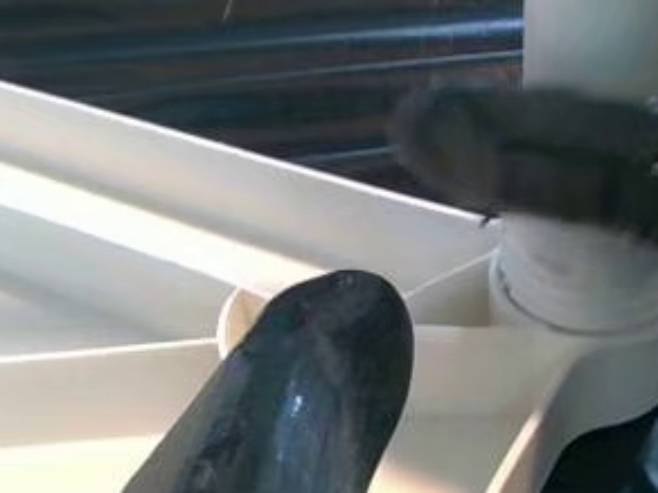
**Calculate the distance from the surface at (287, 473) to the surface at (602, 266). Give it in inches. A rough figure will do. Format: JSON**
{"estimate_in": 5}

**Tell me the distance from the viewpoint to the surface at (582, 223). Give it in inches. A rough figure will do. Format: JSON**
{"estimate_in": 7}

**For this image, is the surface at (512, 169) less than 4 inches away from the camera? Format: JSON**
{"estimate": false}

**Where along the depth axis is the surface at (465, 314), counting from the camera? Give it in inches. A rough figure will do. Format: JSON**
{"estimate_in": 8}

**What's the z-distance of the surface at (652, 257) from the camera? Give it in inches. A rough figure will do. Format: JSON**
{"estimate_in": 7}

